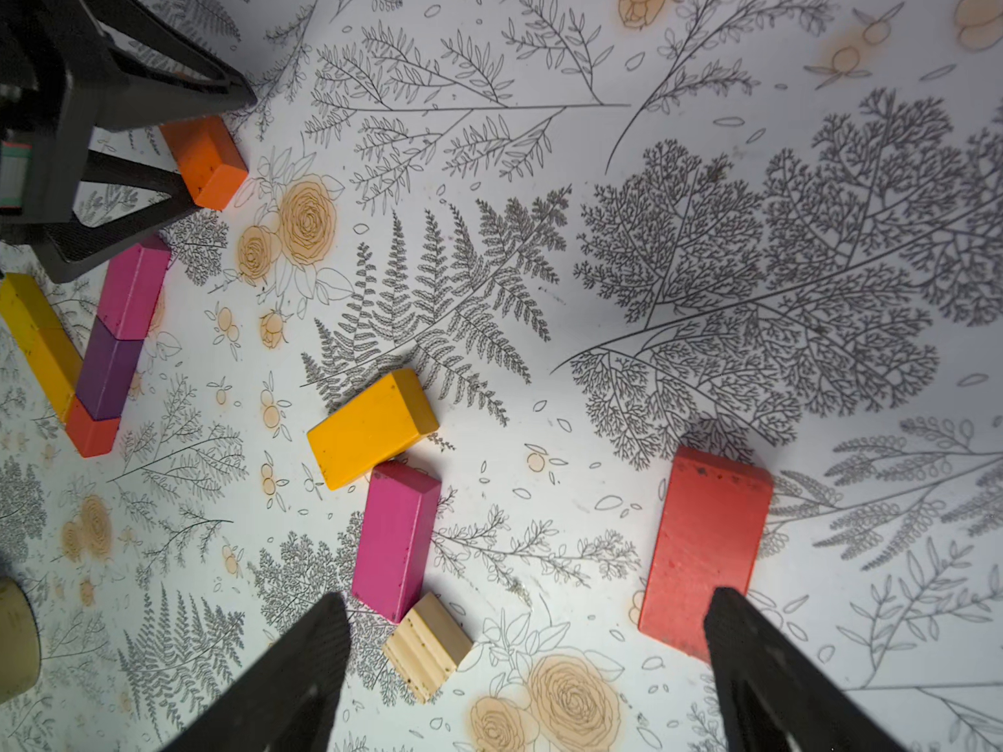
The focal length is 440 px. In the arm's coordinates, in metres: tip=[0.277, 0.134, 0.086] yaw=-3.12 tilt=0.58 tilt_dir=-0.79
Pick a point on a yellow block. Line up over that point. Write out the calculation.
Yellow block: pixel (383, 421)
Spot straight below the gripper: (610, 500)
Gap right in the image ≈ -0.096 m
Gap up in the image ≈ 0.023 m
Image right, in the arm's axes = (cos(yaw), sin(yaw)) = (cos(-3.12), sin(-3.12)) = (-1.000, -0.022)
Image up, in the arm's axes = (-sin(yaw), cos(yaw)) = (0.022, -1.000)
Move = gap right · image right + gap up · image up = -0.096 · (-1.000, -0.022) + 0.023 · (0.022, -1.000) = (0.097, -0.021) m
New position = tip + move = (0.277, 0.134) + (0.097, -0.021) = (0.374, 0.113) m
Distance to move = √(0.097² + (-0.021)²) = 0.099 m
Lined up already (within 0.02 m)? 0.099 ≥ 0.02, so no
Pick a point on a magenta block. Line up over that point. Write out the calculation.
Magenta block: pixel (400, 513)
Spot straight below the gripper: (610, 500)
Gap right in the image ≈ -0.087 m
Gap up in the image ≈ -0.014 m
Image right, in the arm's axes = (cos(yaw), sin(yaw)) = (cos(-3.12), sin(-3.12)) = (-1.000, -0.022)
Image up, in the arm's axes = (-sin(yaw), cos(yaw)) = (0.022, -1.000)
Move = gap right · image right + gap up · image up = -0.087 · (-1.000, -0.022) + (-0.014) · (0.022, -1.000) = (0.087, 0.016) m
New position = tip + move = (0.277, 0.134) + (0.087, 0.016) = (0.364, 0.150) m
Distance to move = √(0.087² + 0.016²) = 0.088 m
Lined up already (within 0.02 m)? 0.088 ≥ 0.02, so no
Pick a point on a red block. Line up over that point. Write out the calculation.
Red block: pixel (719, 494)
Spot straight below the gripper: (610, 500)
Gap right in the image ≈ 0.037 m
Gap up in the image ≈ 0.011 m
Image right, in the arm's axes = (cos(yaw), sin(yaw)) = (cos(-3.12), sin(-3.12)) = (-1.000, -0.022)
Image up, in the arm's axes = (-sin(yaw), cos(yaw)) = (0.022, -1.000)
Move = gap right · image right + gap up · image up = 0.037 · (-1.000, -0.022) + 0.011 · (0.022, -1.000) = (-0.037, -0.012) m
New position = tip + move = (0.277, 0.134) + (-0.037, -0.012) = (0.240, 0.122) m
Distance to move = √((-0.037)² + (-0.012)²) = 0.039 m
Lined up already (within 0.02 m)? 0.039 ≥ 0.02, so no
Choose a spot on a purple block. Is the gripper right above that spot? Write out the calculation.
Purple block: pixel (111, 356)
Spot straight below the gripper: (610, 500)
Gap right in the image ≈ -0.311 m
Gap up in the image ≈ 0.045 m
Image right, in the arm's axes = (cos(yaw), sin(yaw)) = (cos(-3.12), sin(-3.12)) = (-1.000, -0.022)
Image up, in the arm's axes = (-sin(yaw), cos(yaw)) = (0.022, -1.000)
Move = gap right · image right + gap up · image up = -0.311 · (-1.000, -0.022) + 0.045 · (0.022, -1.000) = (0.312, -0.038) m
New position = tip + move = (0.277, 0.134) + (0.312, -0.038) = (0.589, 0.096) m
Distance to move = √(0.312² + (-0.038)²) = 0.314 m
Lined up (within 0.02 m)? 0.314 ≥ 0.02, so no
